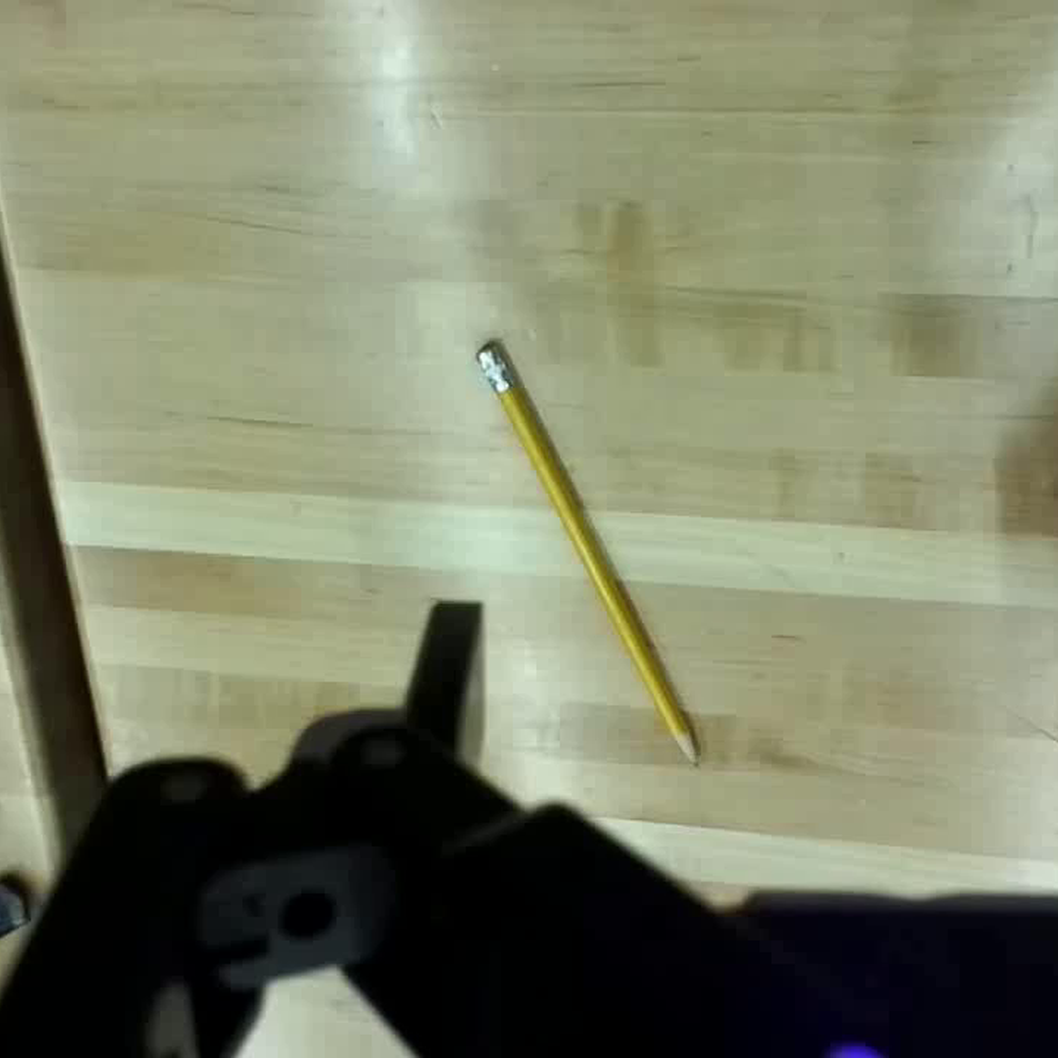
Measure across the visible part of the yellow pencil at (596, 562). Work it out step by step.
Physical size: about 17.5 cm
Edges: (485, 345), (698, 762)
Size in pixels = sqrt((698 - 485)^2 + (762 - 345)^2) = 468 px
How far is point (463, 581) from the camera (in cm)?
39.7
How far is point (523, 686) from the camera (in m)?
0.412
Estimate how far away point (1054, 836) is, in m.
0.403
